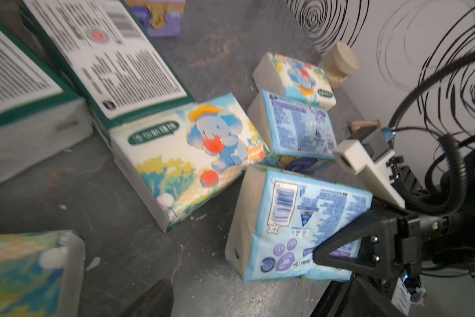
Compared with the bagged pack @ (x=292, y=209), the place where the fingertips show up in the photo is lower.
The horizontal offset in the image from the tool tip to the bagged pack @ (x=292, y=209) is 2.6 centimetres to the right.
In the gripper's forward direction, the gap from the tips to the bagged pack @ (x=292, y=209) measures 7.6 centimetres.
